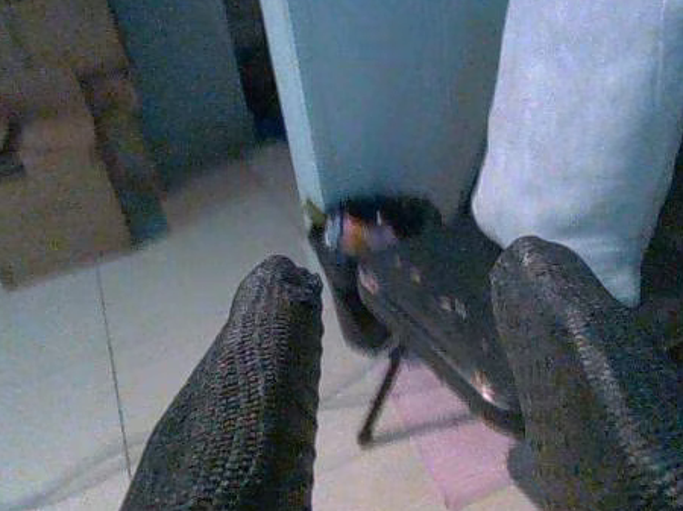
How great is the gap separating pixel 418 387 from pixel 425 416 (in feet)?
0.229

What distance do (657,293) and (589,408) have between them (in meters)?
0.726

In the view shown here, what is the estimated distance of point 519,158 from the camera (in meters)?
0.732

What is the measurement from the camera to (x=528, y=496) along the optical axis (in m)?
0.927

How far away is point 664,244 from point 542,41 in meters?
0.312

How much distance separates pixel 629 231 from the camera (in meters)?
0.676

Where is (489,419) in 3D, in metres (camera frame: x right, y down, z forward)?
(0.151, 0.167, 0.628)

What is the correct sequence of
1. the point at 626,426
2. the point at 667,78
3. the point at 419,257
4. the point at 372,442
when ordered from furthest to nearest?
the point at 372,442 → the point at 419,257 → the point at 667,78 → the point at 626,426

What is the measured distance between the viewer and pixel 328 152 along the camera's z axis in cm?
122.4

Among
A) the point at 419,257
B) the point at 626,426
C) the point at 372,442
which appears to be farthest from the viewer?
the point at 372,442

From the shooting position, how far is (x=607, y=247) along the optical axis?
0.685 meters

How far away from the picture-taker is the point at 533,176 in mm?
716

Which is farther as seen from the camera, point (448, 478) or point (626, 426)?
point (448, 478)

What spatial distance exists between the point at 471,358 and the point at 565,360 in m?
0.610

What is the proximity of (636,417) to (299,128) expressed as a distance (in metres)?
1.209

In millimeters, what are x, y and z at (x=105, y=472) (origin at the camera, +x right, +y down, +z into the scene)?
(-402, 370, 1075)

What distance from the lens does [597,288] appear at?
85 millimetres

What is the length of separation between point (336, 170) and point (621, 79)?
2.287 ft

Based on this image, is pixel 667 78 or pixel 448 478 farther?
pixel 448 478

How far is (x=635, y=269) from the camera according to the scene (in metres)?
0.691

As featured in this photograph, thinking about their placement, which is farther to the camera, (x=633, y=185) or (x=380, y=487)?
(x=380, y=487)

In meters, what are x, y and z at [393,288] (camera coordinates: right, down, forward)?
(0.067, 0.042, 0.794)

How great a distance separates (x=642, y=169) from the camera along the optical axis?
640mm
